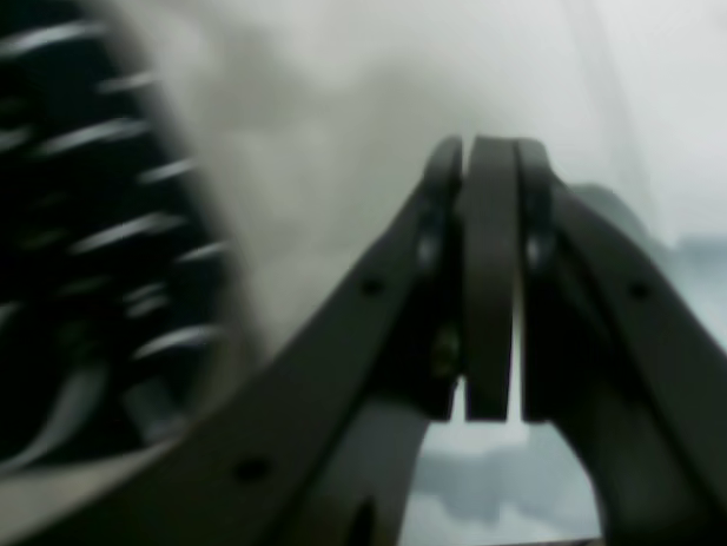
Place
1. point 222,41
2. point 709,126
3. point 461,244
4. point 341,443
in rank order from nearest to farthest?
1. point 341,443
2. point 461,244
3. point 709,126
4. point 222,41

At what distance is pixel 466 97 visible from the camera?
0.160 metres

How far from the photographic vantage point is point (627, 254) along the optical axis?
0.271ft

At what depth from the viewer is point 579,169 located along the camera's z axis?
0.152m

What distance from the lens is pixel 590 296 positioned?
3.12 inches

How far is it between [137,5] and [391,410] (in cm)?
16.1

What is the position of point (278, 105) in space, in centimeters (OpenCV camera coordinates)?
(-2.2, -4.6, 18.5)

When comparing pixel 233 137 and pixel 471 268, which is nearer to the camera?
pixel 471 268

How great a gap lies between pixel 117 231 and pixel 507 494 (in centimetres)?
13.9

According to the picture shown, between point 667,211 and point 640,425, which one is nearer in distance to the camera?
point 640,425

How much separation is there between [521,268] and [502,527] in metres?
0.132

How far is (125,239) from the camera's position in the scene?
0.210 m

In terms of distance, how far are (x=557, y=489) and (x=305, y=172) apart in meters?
0.116

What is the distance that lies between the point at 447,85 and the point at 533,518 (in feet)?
0.415

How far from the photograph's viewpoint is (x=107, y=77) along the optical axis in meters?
0.204

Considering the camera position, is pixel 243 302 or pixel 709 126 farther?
pixel 243 302

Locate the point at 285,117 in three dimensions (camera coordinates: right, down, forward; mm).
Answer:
(-20, -43, 185)

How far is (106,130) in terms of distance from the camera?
20.5 centimetres

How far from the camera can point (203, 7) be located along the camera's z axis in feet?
0.608

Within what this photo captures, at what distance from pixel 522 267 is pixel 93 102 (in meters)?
0.160

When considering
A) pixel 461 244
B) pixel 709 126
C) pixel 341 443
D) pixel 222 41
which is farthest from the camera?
pixel 222 41

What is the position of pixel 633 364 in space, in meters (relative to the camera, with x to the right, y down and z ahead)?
(0.029, 0.010, 0.067)

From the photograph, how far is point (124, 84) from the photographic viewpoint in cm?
20.4
